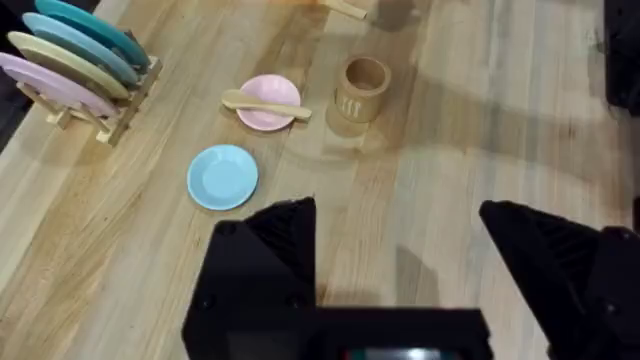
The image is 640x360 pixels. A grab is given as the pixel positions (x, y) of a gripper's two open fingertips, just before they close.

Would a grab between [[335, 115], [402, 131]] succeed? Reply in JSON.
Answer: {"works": false, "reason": "slips"}

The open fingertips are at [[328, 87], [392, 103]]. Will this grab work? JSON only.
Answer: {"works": true}

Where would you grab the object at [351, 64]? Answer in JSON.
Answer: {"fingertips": [[329, 84], [393, 98]]}

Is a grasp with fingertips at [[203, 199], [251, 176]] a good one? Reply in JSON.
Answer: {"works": false, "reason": "too_narrow"}

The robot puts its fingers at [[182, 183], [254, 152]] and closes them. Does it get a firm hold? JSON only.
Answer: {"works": true}

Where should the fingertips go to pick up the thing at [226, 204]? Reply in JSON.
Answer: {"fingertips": [[187, 198], [258, 160]]}

